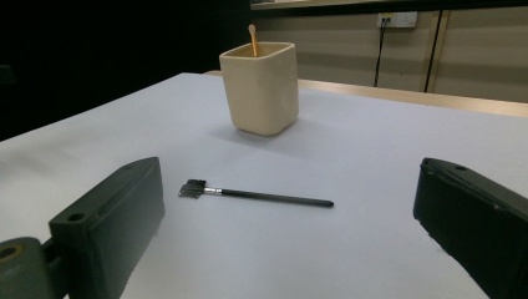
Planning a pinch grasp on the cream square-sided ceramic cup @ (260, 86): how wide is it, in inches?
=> 3.8 inches
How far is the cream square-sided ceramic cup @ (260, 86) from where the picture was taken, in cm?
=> 33.3 centimetres
